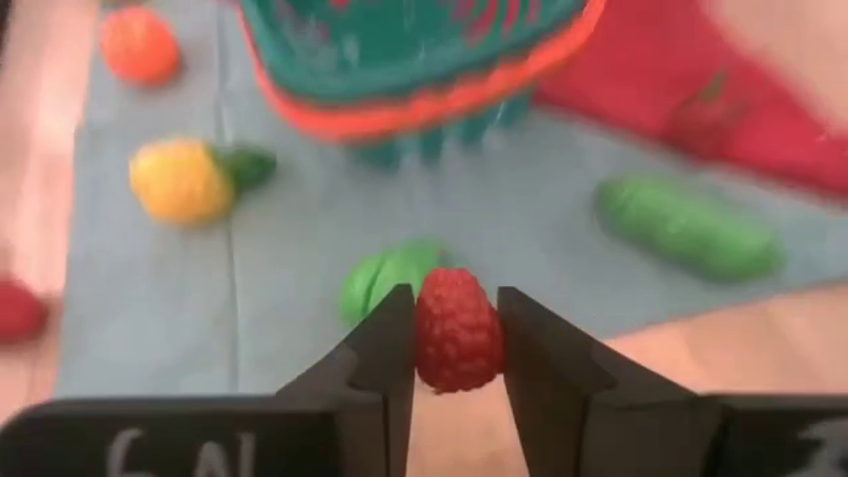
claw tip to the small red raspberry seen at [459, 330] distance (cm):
1.7
